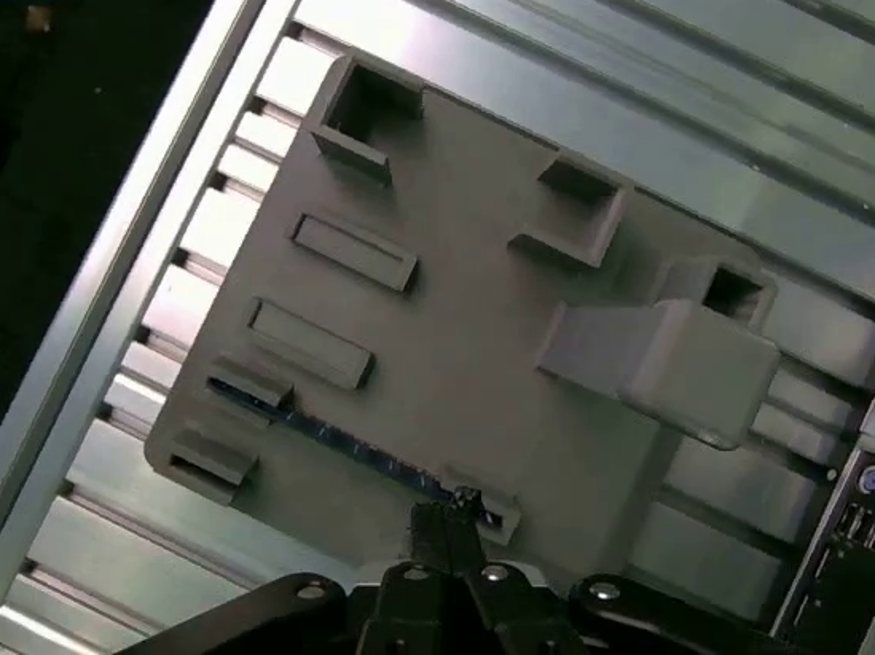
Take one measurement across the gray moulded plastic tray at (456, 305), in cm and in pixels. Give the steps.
Physical size: about 21.4 cm
Edge pixels: (240, 253), (668, 457)
Size in the image = sqrt((668 - 240)^2 + (457 - 253)^2) = 474 px
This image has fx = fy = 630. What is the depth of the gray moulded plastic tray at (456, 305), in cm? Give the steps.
Depth = focal length * physical size / size in the image = 630 * 21.4 / 474 = 28.4 cm
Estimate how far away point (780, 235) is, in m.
0.29
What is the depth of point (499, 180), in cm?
28.5
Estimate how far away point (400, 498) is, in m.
0.28
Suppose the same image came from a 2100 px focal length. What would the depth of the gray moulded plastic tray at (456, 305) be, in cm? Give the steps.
Depth = focal length * physical size / size in the image = 2100 * 21.4 / 474 = 94.8 cm
